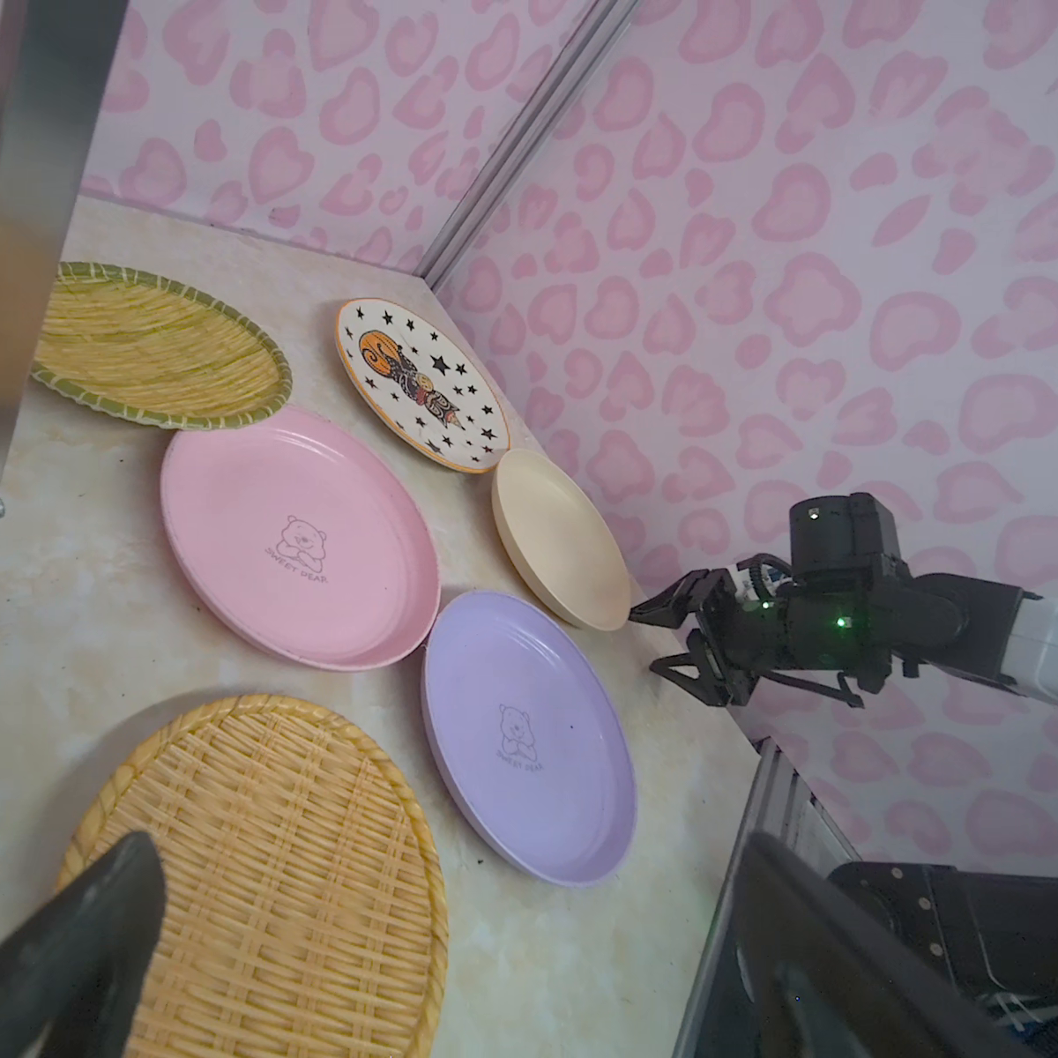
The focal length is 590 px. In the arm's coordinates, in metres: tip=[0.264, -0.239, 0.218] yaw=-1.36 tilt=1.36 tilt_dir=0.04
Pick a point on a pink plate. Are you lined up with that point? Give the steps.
Pink plate: pixel (297, 531)
Spot straight below the gripper: (84, 1055)
Offset right in the image ≈ 0.025 m
Offset up in the image ≈ 0.262 m
Image right, in the arm's axes = (cos(yaw), sin(yaw)) = (cos(-1.36), sin(-1.36)) = (0.209, -0.978)
Image up, in the arm's axes = (-sin(yaw), cos(yaw)) = (0.978, 0.209)
Move = offset right × image right + offset up × image up = 0.025 × (0.209, -0.978) + 0.262 × (0.978, 0.209) = (0.261, 0.030) m
Goal = tip + move = (0.264, -0.239) + (0.261, 0.030) = (0.525, -0.209) m
Length of the move = √(0.261² + 0.030²) = 0.263 m
Lined up (within 0.02 m)? 0.263 ≥ 0.02, so no
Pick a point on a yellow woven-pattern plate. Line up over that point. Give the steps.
Yellow woven-pattern plate: pixel (302, 938)
Spot straight below the gripper: (84, 1055)
Offset right in the image ≈ 0.073 m
Offset up in the image ≈ 0.043 m
Image right, in the arm's axes = (cos(yaw), sin(yaw)) = (cos(-1.36), sin(-1.36)) = (0.209, -0.978)
Image up, in the arm's axes = (-sin(yaw), cos(yaw)) = (0.978, 0.209)
Move = offset right × image right + offset up × image up = 0.073 × (0.209, -0.978) + 0.043 × (0.978, 0.209) = (0.057, -0.062) m
Goal = tip + move = (0.264, -0.239) + (0.057, -0.062) = (0.321, -0.301) m
Length of the move = √(0.057² + (-0.062)²) = 0.084 m
Lined up before moving (within 0.02 m)? 0.084 ≥ 0.02, so no
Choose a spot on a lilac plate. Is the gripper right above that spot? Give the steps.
Lilac plate: pixel (520, 718)
Spot straight below the gripper: (84, 1055)
Offset right in the image ≈ 0.227 m
Offset up in the image ≈ 0.203 m
Image right, in the arm's axes = (cos(yaw), sin(yaw)) = (cos(-1.36), sin(-1.36)) = (0.209, -0.978)
Image up, in the arm's axes = (-sin(yaw), cos(yaw)) = (0.978, 0.209)
Move = offset right × image right + offset up × image up = 0.227 × (0.209, -0.978) + 0.203 × (0.978, 0.209) = (0.246, -0.180) m
Goal = tip + move = (0.264, -0.239) + (0.246, -0.180) = (0.510, -0.419) m
Length of the move = √(0.246² + (-0.180)²) = 0.305 m
Lined up (within 0.02 m)? 0.305 ≥ 0.02, so no
